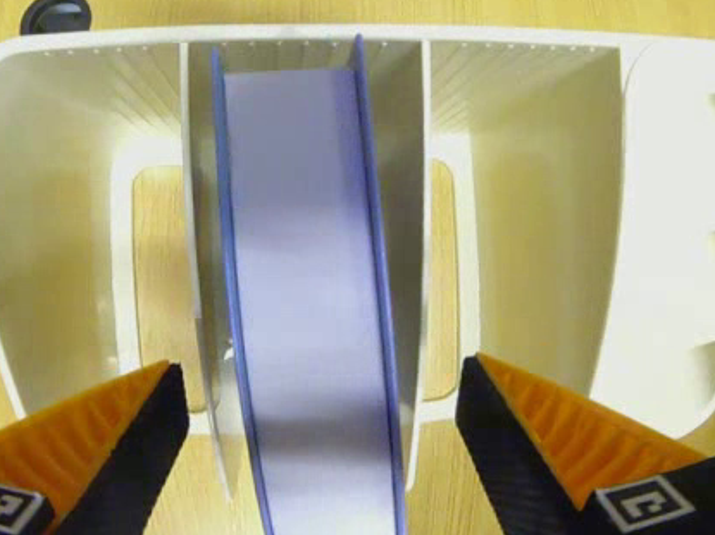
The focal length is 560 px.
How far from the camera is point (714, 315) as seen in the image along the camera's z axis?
213mm

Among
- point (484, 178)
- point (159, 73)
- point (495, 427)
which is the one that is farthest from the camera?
point (484, 178)

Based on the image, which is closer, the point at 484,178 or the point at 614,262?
the point at 614,262

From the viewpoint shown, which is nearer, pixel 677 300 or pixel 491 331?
pixel 677 300

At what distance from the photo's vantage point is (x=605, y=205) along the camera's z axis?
19.8 centimetres

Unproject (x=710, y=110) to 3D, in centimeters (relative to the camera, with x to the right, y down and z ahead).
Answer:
(14.7, -6.3, 18.2)

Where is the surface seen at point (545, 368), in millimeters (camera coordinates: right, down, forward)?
(94, 62, 264)

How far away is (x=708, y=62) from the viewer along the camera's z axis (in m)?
0.163

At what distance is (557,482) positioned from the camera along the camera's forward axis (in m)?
0.096

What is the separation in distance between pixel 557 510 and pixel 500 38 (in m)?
0.162

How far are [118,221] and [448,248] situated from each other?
21.9 centimetres

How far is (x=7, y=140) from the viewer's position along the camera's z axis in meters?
0.186

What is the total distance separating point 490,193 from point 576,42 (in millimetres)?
165

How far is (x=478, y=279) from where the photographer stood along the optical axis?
0.364m

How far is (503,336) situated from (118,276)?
0.812 ft

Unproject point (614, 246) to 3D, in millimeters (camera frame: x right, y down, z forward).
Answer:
(98, -5, 194)

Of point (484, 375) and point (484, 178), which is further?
point (484, 178)

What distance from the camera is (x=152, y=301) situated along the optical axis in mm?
344

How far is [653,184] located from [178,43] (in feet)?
0.603

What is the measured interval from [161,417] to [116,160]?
0.798ft

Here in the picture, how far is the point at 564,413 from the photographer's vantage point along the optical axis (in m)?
0.124

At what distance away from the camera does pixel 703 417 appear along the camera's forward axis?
237 mm

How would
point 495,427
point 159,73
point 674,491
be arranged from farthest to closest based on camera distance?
1. point 159,73
2. point 495,427
3. point 674,491
